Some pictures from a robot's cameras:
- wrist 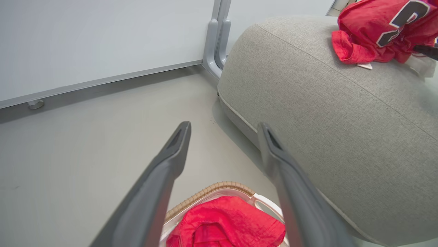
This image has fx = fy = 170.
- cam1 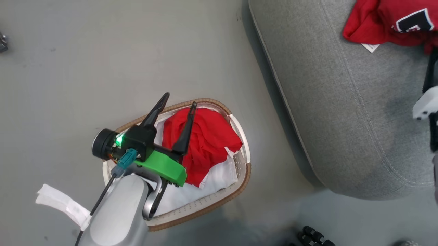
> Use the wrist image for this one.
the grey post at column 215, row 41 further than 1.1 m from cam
No.
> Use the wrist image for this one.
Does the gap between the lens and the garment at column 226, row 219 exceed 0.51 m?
No.
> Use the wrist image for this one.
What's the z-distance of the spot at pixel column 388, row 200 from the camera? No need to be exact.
Roughly 0.25 m.
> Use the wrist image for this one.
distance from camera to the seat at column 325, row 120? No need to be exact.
Roughly 0.29 m.
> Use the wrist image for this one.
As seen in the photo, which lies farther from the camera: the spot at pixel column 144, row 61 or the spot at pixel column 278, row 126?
The spot at pixel column 144, row 61.
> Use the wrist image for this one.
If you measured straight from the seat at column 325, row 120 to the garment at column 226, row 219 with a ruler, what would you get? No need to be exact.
Roughly 0.23 m.
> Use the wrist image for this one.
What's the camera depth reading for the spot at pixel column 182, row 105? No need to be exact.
Roughly 0.55 m.
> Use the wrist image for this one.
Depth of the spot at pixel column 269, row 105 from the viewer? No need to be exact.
Roughly 0.36 m.
